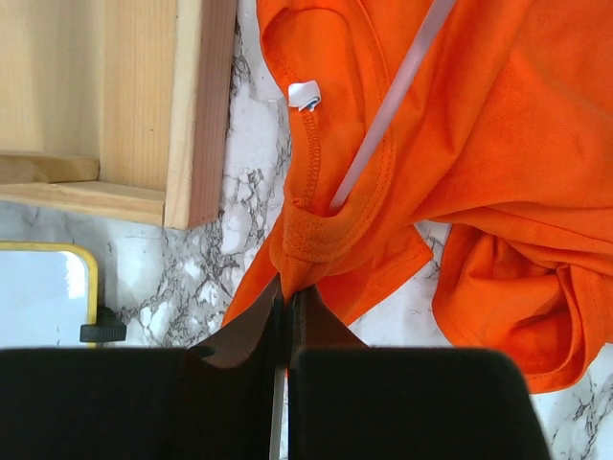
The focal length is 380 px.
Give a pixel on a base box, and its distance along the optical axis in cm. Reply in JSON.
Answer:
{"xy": [144, 105], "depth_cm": 27.0}

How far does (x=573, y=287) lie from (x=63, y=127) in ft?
1.192

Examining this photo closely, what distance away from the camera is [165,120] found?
10.61 inches

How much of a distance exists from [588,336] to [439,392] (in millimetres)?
230

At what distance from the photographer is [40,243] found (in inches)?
10.34

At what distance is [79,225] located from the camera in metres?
0.302

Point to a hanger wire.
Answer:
[388, 105]

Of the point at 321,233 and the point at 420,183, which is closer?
the point at 321,233

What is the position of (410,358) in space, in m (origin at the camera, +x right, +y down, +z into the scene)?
(0.009, 0.011, 0.033)

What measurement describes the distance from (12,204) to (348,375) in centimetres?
37.5

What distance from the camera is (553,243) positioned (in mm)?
206

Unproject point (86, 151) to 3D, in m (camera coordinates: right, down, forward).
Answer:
(-0.170, -0.063, 0.284)

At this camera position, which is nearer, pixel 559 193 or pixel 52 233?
pixel 559 193

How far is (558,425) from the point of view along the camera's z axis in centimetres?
27.2

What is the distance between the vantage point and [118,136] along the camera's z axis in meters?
0.278

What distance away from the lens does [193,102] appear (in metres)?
0.218

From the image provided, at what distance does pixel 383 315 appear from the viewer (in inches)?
10.88

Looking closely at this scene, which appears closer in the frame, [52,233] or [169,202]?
[169,202]

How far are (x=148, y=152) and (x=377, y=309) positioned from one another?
204 mm
